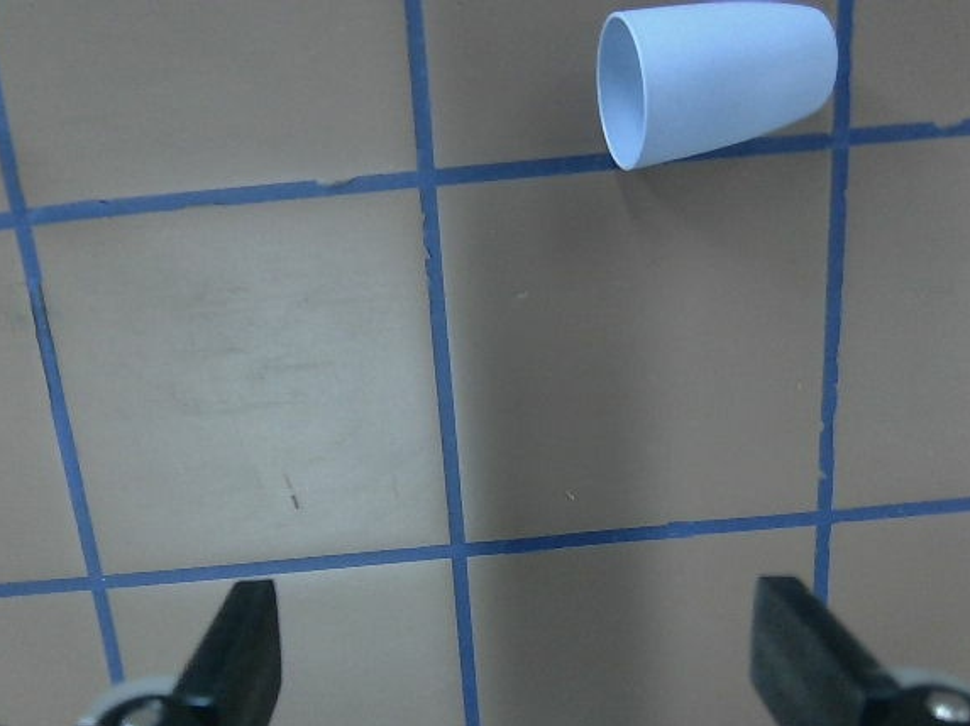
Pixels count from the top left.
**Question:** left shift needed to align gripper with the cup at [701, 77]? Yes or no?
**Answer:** no

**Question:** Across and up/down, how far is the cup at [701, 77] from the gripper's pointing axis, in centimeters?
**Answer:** Shift 10.3 cm to the right and 14.8 cm up.

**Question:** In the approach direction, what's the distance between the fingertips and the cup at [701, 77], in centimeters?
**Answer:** The cup at [701, 77] is 27.0 cm ahead.

